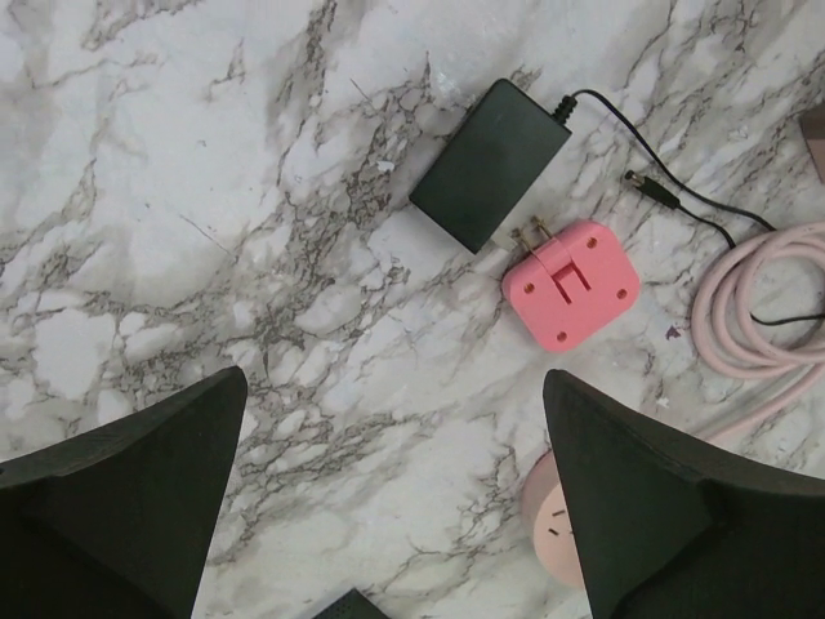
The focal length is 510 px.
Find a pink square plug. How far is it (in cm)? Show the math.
Location: (571, 284)
Opposite edges: (522, 320), (622, 250)
Size in pixels = √((622 - 522)² + (320 - 250)²) = 122 px
True size ≈ 6.4 cm
Depth = focal length × true size / size in pixels = 510 × 6.4 / 122 = 26.8 cm
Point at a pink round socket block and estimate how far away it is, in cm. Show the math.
Location: (557, 535)
Opposite edges: (533, 467), (561, 581)
Size in pixels = √((561 - 533)² + (581 - 467)²) = 117 px
True size ≈ 7.3 cm
Depth = focal length × true size / size in pixels = 510 × 7.3 / 117 = 31.8 cm
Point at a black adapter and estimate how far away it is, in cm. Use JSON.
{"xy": [490, 164], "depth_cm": 23.8}
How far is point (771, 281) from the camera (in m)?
0.300
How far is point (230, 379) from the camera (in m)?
0.137
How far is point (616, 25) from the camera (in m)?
0.253
